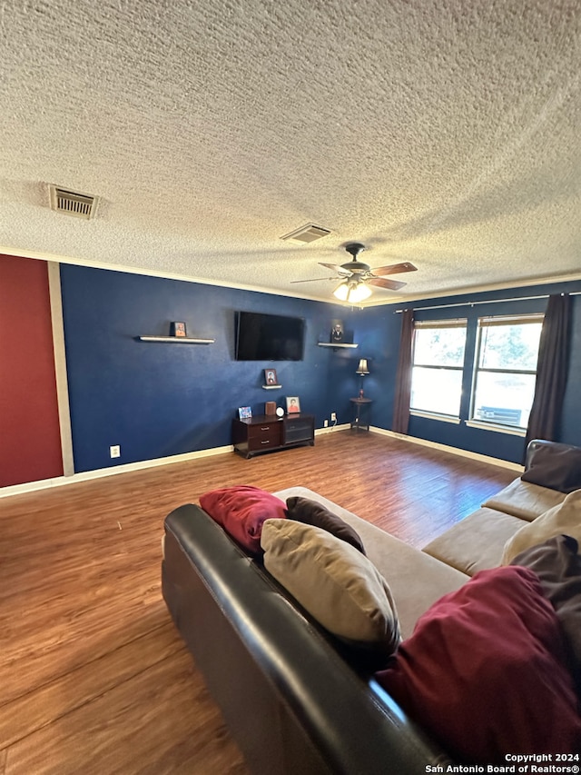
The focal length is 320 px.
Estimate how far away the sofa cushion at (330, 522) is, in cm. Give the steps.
Edges: (285, 502), (360, 537)
Physical span ≈ 35.0 cm
Span in pixels = √((360 - 285)² + (537 - 502)²) = 83 px
Distance = focal length · physical span / span in pixels = 320 · 35.0 / 83 = 134.9 cm
